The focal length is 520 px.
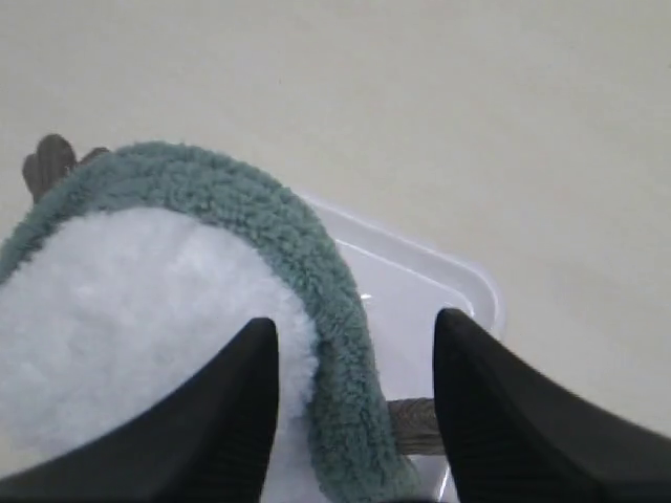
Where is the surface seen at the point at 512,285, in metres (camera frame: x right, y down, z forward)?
(0.110, 0.034, 0.323)

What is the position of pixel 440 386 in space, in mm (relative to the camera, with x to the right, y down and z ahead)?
(23, 33, 110)

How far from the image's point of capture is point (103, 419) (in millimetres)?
141

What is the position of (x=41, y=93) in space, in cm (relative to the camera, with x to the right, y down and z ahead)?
(-21.1, -9.8, 37.5)

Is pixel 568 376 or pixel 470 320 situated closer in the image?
pixel 470 320

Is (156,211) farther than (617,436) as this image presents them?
Yes

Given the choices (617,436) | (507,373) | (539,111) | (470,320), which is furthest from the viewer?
(539,111)

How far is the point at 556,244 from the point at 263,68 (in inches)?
9.22

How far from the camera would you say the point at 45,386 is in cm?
14.4

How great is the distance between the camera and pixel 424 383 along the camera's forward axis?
0.305 metres

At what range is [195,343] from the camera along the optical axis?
0.148 metres

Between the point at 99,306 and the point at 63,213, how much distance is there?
4.0 cm

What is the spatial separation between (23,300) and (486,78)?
31.9 cm

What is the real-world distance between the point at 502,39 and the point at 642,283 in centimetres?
19.2

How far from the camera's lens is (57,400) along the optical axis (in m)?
0.143

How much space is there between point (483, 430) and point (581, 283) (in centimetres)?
27.1

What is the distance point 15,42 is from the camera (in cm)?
38.9

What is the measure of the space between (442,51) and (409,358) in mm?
219

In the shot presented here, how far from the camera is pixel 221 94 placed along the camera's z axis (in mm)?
370

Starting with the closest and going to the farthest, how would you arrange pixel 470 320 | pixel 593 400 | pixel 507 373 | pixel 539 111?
1. pixel 507 373
2. pixel 470 320
3. pixel 593 400
4. pixel 539 111

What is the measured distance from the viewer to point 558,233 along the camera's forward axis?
1.089 feet

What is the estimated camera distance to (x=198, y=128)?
362mm

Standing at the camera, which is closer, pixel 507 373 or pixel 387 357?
pixel 507 373
